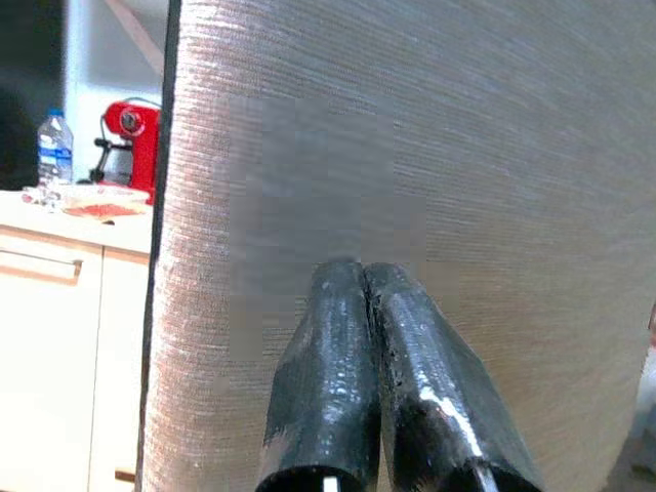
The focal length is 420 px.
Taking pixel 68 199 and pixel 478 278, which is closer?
pixel 478 278

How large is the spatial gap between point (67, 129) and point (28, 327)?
418mm

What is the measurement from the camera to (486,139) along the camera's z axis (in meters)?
0.162

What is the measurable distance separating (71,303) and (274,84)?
34.88 inches

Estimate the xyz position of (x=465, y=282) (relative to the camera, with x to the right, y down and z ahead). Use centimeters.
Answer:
(5.9, 1.8, 17.3)

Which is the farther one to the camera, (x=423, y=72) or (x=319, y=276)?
(x=423, y=72)

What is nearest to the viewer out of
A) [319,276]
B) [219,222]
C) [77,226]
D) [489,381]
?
[489,381]

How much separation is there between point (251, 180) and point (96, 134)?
112.0 centimetres

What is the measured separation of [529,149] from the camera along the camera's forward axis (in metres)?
0.176

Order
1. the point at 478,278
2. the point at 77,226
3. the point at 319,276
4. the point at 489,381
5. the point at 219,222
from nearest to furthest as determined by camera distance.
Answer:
the point at 489,381 < the point at 319,276 < the point at 219,222 < the point at 478,278 < the point at 77,226

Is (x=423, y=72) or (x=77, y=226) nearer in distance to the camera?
(x=423, y=72)

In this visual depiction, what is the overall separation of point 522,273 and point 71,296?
88.6cm

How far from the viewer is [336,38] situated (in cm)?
12.7

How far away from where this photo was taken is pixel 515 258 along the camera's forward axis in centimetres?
18.6

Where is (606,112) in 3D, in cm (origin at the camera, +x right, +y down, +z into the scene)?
(13.8, -6.3, 20.2)

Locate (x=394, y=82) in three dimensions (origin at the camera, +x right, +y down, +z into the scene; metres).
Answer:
(0.023, -0.053, 0.138)

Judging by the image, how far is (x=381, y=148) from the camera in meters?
0.141

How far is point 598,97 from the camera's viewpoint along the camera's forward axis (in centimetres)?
19.4

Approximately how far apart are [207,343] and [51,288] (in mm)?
867

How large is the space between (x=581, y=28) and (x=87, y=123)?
3.756 feet

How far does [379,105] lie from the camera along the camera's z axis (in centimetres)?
13.7

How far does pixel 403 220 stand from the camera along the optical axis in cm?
15.1

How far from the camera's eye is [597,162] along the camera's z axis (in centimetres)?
21.0
